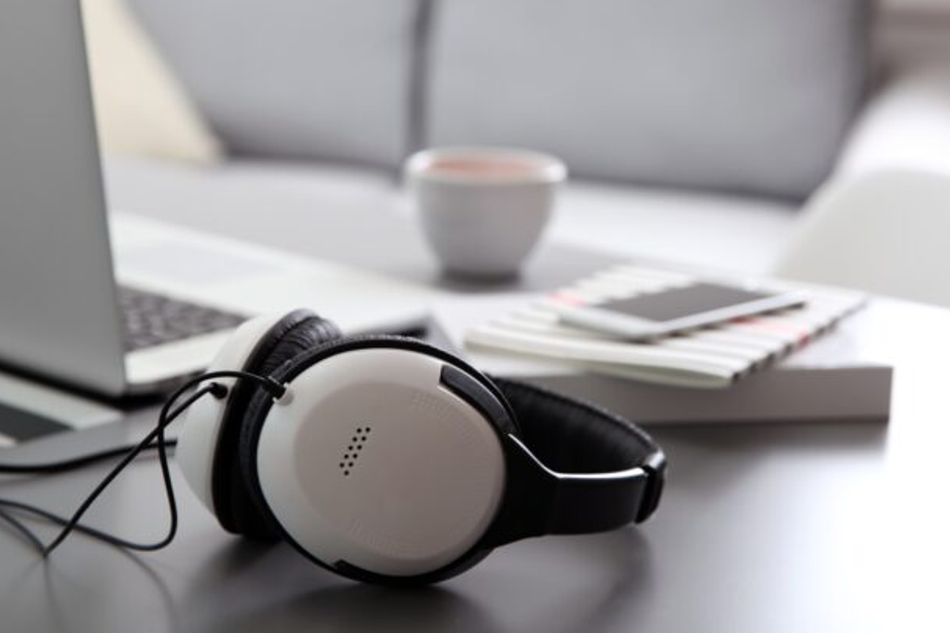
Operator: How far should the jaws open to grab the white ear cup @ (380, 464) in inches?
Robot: Roughly 3.4 in.
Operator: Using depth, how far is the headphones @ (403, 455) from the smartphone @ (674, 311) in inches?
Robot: Roughly 10.9 in.
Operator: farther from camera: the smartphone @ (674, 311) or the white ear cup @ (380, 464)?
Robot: The smartphone.
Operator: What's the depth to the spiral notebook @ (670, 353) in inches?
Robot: Roughly 43.3 in.
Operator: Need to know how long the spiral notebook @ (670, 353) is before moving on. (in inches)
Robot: Roughly 7.3 in.
